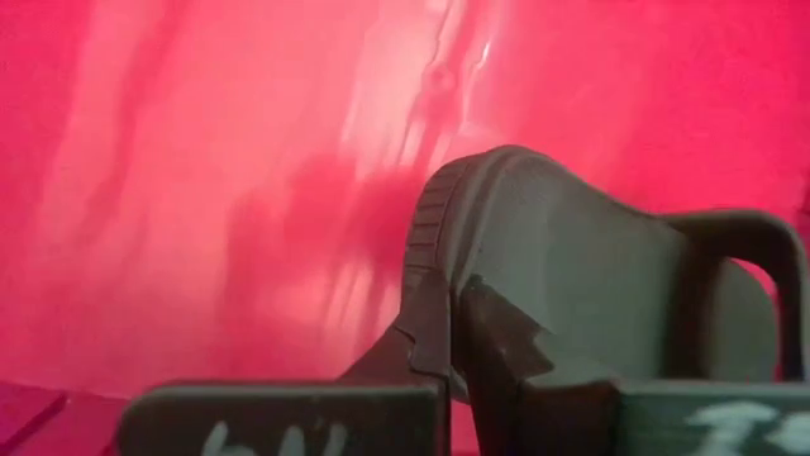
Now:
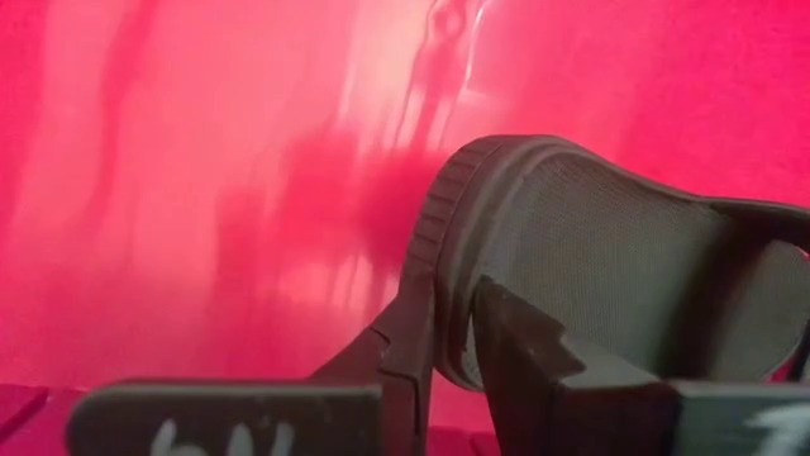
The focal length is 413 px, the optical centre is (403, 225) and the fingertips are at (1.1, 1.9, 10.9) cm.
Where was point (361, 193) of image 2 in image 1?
[360, 211]
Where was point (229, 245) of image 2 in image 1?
[237, 256]
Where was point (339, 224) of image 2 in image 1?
[339, 239]
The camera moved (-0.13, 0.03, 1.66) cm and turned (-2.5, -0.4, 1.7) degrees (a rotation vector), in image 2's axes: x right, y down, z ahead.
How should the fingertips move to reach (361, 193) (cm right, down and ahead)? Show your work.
In image 1: (360, 211)
Lens distortion: small
Without the rotation = (360, 211) rotated by (2.5, 0.4, -1.7) degrees = (362, 194)
Shift in x = 362 - 361 = 1 px, too small to triangulate
Estimated depth ≈ 19.8 cm
Right of the camera = (x - centre x) * depth / focal length = (361 - 403) * 19.8 / 413 = -2.0 cm
Down from the camera = (y - centre y) * depth / focal length = (193 - 225) * 19.8 / 413 = -1.5 cm
Offset = (right, down, depth) - fingertips = (-2.0, -1.5, 19.8) - (1.1, 1.9, 10.9) = (-3.1, -3.4, 8.9) cm
Would closing now pinch that exact spot? no
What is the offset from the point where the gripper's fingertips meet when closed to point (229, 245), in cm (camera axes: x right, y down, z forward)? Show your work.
In image 1: (237, 256)
Lens distortion: small, but there's too little parallax to triangulate reliably
Estimated depth ≈ 18.7 cm
Right of the camera = (x - centre x) * depth / focal length = (229 - 403) * 18.7 / 413 = -7.9 cm
Down from the camera = (y - centre y) * depth / focal length = (245 - 225) * 18.7 / 413 = 0.9 cm
Offset = (right, down, depth) - fingertips = (-7.9, 0.9, 18.7) - (1.1, 1.9, 10.9) = (-9.0, -1.0, 7.8) cm
Would closing now pinch that exact spot? no
